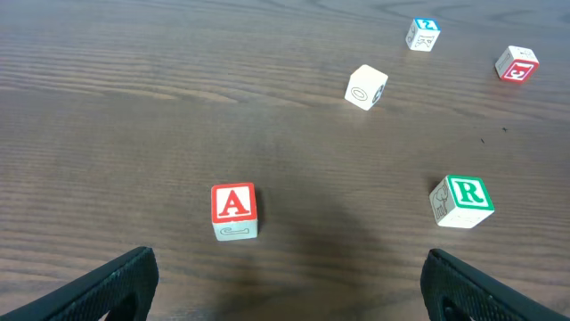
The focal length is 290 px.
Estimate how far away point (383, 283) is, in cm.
20.2
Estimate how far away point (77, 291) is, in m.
0.064
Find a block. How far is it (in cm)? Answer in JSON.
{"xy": [460, 200], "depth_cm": 21.3}
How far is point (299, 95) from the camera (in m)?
0.316
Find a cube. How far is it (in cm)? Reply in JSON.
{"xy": [517, 63], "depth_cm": 34.7}
